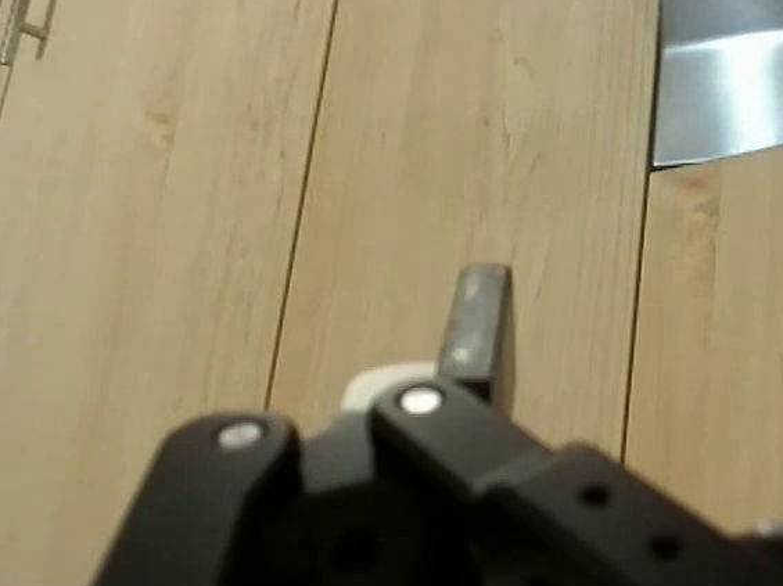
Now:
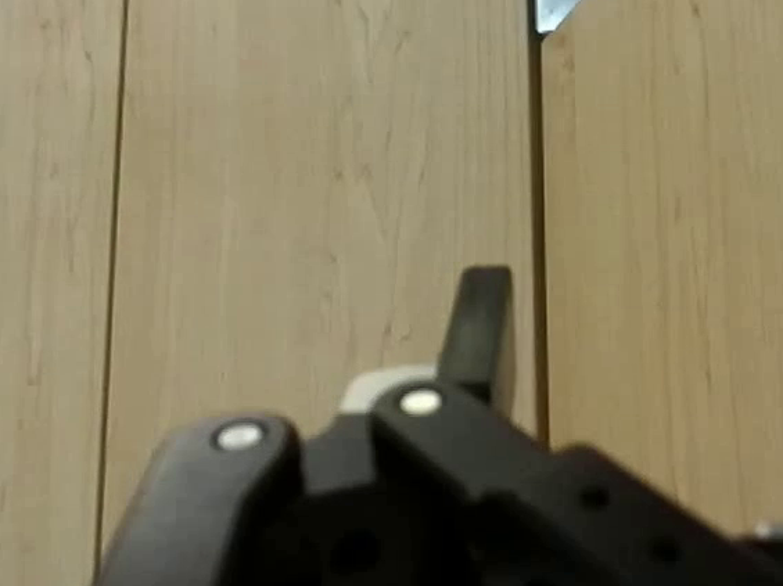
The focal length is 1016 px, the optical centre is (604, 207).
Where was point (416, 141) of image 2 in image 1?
[537, 255]
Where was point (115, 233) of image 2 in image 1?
[284, 311]
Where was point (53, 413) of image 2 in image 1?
hidden
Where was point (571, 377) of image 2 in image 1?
hidden
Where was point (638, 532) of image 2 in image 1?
on the gripper
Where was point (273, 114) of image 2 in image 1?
[422, 218]
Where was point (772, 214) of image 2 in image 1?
out of view
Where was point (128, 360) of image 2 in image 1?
hidden
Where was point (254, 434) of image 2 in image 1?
on the gripper
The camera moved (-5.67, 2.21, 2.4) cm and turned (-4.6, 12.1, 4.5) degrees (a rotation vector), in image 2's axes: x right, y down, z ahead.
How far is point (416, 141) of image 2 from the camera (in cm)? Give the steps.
In image 1: (537, 255)
Lens distortion: small
Corrected for the turn = (537, 255) rotated by (4.6, -12.1, -4.5) degrees = (316, 187)
Parallax in x = 316 - 416 = -100 px
Pixels from centre = 316 - 604 = -288 px
Depth = (focal length · move right - pixels from centre · move ahead) / parallax = (1016 · (-5.67) - (-288) · 2.4) / (-100) = (-5760.72 - (-691.2)) / (-100) = -5069.52 / (-100) = 50.7 cm
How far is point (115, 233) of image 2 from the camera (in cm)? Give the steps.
In image 1: (284, 311)
Lens distortion: small
Corrected for the turn = (284, 311) rotated by (4.6, -12.1, -4.5) degrees = (38, 271)
Parallax in x = 38 - 115 = -77 px
Pixels from centre = 38 - 604 = -566 px
Depth = (focal length · move right - pixels from centre · move ahead) / parallax = (1016 · (-5.67) - (-566) · 2.4) / (-77) = (-5760.72 - (-1358.4)) / (-77) = -4402.32 / (-77) = 57.2 cm
